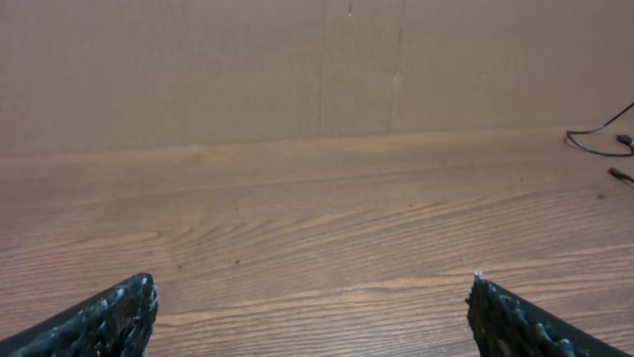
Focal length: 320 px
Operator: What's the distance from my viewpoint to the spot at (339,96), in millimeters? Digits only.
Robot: 615
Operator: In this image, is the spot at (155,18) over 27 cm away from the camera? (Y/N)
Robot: Y
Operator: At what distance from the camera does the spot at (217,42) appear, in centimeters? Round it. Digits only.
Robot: 53
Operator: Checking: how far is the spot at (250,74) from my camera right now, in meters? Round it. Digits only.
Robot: 0.56
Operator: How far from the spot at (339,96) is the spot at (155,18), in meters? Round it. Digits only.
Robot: 0.33
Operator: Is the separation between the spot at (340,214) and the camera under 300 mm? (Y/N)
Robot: N
